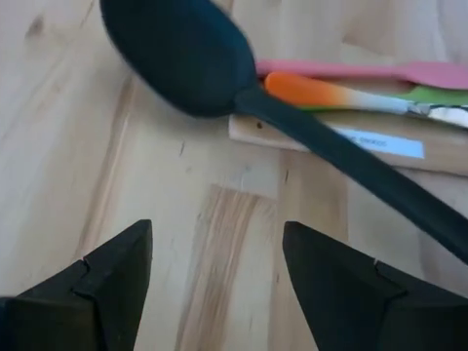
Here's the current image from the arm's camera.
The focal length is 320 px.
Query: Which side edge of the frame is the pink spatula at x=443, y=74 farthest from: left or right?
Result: left
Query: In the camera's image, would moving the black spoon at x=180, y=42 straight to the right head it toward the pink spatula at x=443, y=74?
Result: yes
